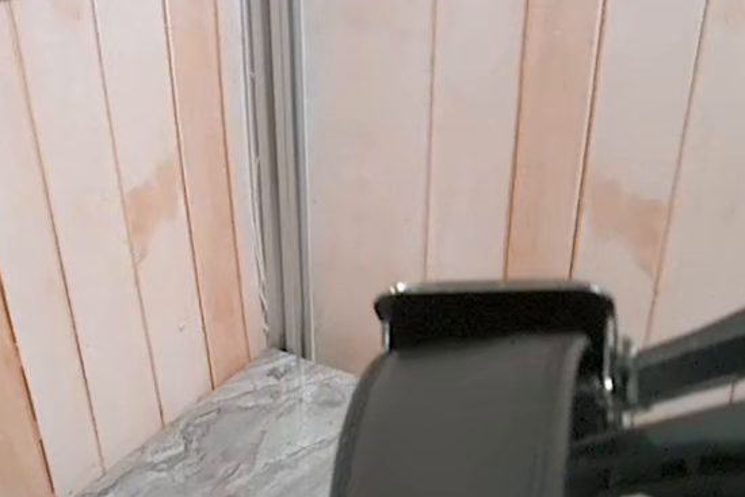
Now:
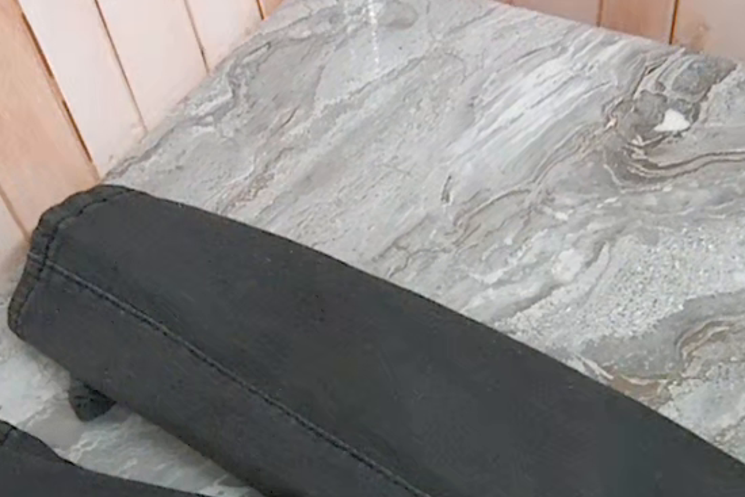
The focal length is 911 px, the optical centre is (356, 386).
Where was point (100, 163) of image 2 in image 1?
[61, 495]
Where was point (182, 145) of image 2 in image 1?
[137, 486]
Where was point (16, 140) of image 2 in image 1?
out of view
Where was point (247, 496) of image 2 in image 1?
out of view
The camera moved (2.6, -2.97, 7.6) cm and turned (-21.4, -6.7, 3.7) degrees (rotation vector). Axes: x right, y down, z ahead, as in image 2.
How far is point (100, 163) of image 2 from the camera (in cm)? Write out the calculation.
In image 1: (61, 495)
Lens distortion: small, but non-square pixels can throw off triangulation
Depth by eye ≈ 59.5 cm
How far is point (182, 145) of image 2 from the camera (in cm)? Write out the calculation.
In image 1: (137, 486)
Lens distortion: small, but non-square pixels can throw off triangulation
Depth by eye ≈ 60.4 cm
